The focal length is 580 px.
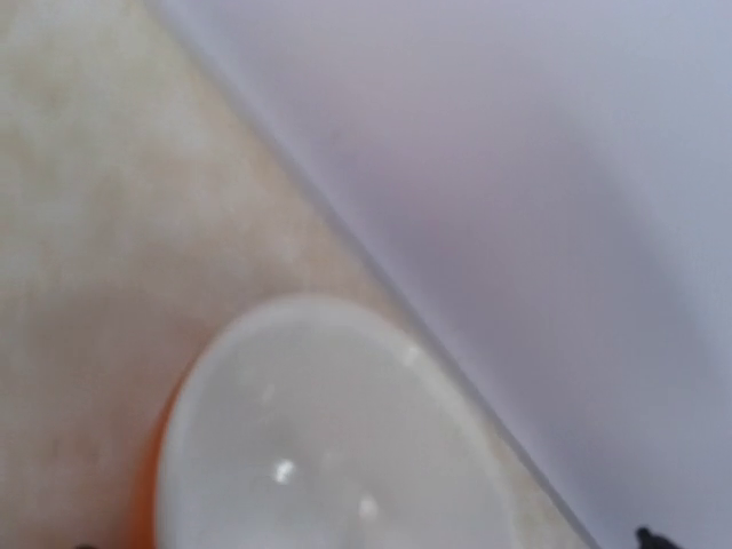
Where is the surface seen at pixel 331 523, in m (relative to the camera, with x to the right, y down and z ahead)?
(-0.010, 0.084, 0.188)

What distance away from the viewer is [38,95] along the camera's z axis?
0.173m

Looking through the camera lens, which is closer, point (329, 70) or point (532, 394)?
point (329, 70)

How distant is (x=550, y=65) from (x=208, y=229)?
166mm

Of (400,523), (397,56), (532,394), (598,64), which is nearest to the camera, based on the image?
(400,523)

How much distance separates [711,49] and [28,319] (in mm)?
277

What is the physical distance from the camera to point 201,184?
21.5 cm

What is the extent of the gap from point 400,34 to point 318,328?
142 mm

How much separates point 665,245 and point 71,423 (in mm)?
266

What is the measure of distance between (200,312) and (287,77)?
0.152 m

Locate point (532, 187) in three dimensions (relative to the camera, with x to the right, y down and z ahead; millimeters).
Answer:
(84, -43, 277)

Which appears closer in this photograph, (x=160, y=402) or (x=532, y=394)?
(x=160, y=402)

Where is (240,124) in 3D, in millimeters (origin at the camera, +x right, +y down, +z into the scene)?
(-54, -68, 255)

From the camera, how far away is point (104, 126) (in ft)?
0.622

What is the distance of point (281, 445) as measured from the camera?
7.61 inches

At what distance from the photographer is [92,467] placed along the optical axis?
5.19 inches

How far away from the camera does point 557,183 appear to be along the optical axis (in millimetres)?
272

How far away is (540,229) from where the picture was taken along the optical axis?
0.286m

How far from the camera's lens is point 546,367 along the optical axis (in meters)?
0.321

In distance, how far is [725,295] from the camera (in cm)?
27.1

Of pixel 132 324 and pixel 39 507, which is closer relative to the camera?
pixel 39 507

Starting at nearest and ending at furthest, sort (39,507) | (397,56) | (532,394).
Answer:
1. (39,507)
2. (397,56)
3. (532,394)

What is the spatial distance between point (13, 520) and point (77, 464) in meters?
0.021
